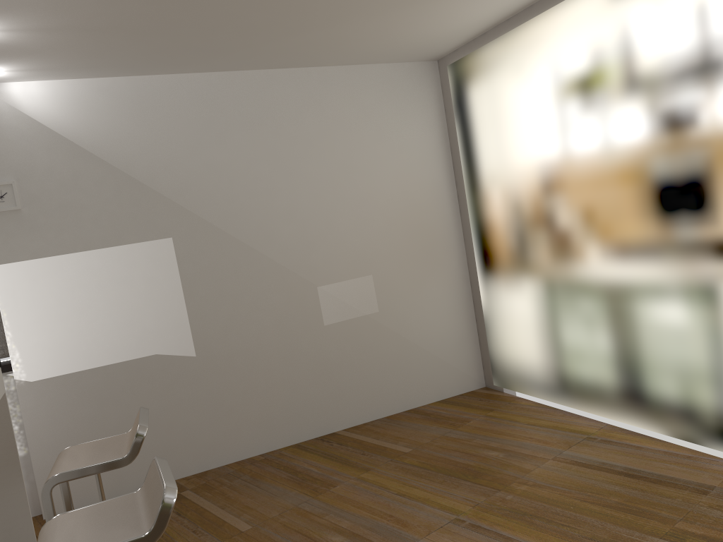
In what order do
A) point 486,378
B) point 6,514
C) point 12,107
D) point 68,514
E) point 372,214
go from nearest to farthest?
1. point 68,514
2. point 6,514
3. point 12,107
4. point 372,214
5. point 486,378

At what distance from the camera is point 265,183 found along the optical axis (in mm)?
4555

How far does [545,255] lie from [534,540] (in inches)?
80.5

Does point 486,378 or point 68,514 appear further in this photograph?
point 486,378

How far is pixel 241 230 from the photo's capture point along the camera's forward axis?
4488 mm

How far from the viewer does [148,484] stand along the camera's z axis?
212 cm

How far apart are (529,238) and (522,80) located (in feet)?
3.55

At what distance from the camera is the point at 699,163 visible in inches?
124

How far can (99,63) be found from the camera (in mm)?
3808

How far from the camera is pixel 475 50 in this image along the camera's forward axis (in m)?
4.62

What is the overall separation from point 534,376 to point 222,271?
7.92ft

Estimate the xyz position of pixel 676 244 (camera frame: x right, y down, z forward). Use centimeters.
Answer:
(168, -14, 335)

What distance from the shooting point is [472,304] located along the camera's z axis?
5.28m

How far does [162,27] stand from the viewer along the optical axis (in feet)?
11.1

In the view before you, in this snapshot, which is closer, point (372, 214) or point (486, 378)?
point (372, 214)

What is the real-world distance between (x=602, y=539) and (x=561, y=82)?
103 inches

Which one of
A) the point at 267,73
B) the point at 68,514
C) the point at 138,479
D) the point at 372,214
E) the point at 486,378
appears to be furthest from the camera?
the point at 486,378

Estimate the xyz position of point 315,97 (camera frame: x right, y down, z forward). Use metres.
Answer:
(-0.34, -1.31, 4.71)

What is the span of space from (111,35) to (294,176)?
1.63 meters

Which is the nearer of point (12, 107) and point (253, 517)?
point (253, 517)

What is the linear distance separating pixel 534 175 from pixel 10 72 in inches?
132

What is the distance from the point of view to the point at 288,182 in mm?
4626

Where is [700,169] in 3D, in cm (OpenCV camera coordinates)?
(170, -51, 314)
